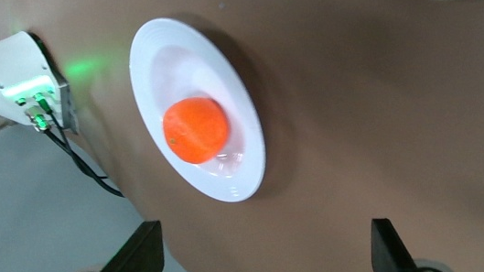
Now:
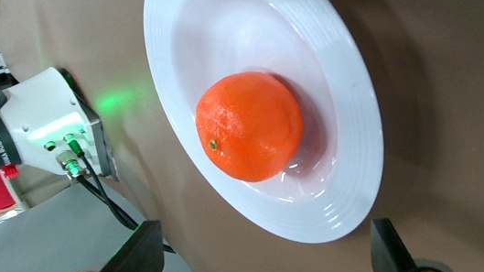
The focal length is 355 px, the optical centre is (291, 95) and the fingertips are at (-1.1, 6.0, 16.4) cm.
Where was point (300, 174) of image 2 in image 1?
[223, 159]
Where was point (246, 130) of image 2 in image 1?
[195, 137]
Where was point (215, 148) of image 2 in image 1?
[173, 143]
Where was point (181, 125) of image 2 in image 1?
[148, 116]
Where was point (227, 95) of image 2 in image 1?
[185, 115]
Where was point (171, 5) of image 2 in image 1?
[153, 46]
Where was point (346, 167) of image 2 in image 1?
[247, 163]
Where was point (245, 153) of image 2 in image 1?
[192, 149]
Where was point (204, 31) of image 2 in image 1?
[173, 63]
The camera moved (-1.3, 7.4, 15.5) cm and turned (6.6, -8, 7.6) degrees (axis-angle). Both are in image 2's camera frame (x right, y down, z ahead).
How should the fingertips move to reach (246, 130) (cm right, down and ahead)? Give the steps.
Match in image 1: (195, 137)
Lens distortion: small
Without the rotation = (195, 137) rotated by (-6.6, 8, -7.6) degrees = (254, 187)
Disparity in y = 187 - 130 = 57 px
Pixels from centre = 187 - 95 = 92 px
Depth = (focal length * move down - pixels from centre * move ahead) / disparity = (355 * 7.4 - 92 * 15.5) / 57 = (2627 - 1426) / 57 = 1201 / 57 = 21.1 cm
Right of the camera = (x - centre x) * depth / focal length = (246 - 291) * 21.1 / 355 = -2.7 cm
Down from the camera = (y - centre y) * depth / focal length = (130 - 95) * 21.1 / 355 = 2.1 cm
From the fingertips = (right, down, depth) - fingertips = (-2.7, 2.1, 21.1) - (-1.1, 6.0, 16.4) = (-1.6, -3.9, 4.7) cm
Between the fingers? no
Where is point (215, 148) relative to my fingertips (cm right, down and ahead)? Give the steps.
Match in image 1: (173, 143)
Lens distortion: small
Without the rotation = (173, 143) rotated by (-6.6, 8, -7.6) degrees = (234, 195)
Disparity in y = 195 - 148 = 47 px
Pixels from centre = 195 - 95 = 100 px
Depth = (focal length * move down - pixels from centre * move ahead) / disparity = (355 * 7.4 - 100 * 15.5) / 47 = (2627 - 1550) / 47 = 1077 / 47 = 22.9 cm
Right of the camera = (x - centre x) * depth / focal length = (215 - 291) * 22.9 / 355 = -4.9 cm
Down from the camera = (y - centre y) * depth / focal length = (148 - 95) * 22.9 / 355 = 3.4 cm
From the fingertips = (right, down, depth) - fingertips = (-4.9, 3.4, 22.9) - (-1.1, 6.0, 16.4) = (-3.8, -2.6, 6.5) cm
Between the fingers? no
